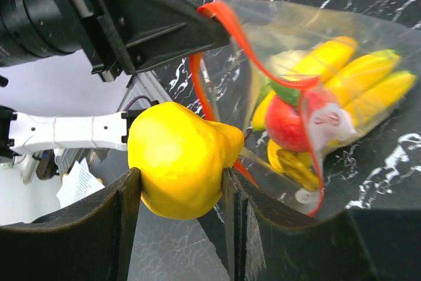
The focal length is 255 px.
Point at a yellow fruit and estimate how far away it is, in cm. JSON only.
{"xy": [179, 155], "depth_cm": 13.2}
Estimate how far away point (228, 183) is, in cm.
11.6
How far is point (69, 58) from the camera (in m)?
0.647
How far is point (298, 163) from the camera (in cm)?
26.8
